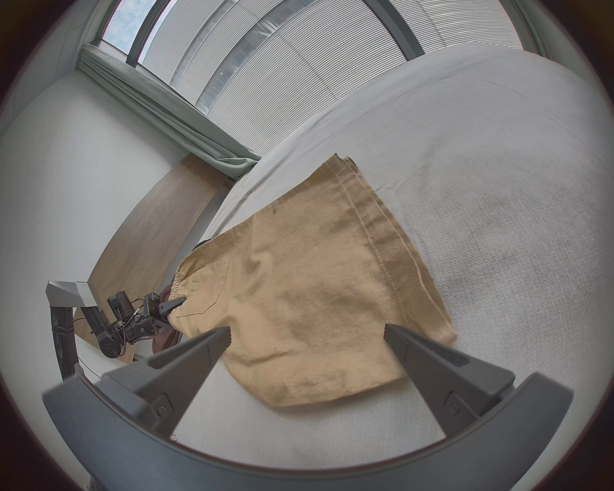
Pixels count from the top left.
the spot at (416, 269) range from camera = 9.7 cm
more distant of the spot at (211, 144) / the spot at (401, 304) = the spot at (211, 144)
the spot at (289, 266)–the spot at (441, 294) distance = 13.7 cm
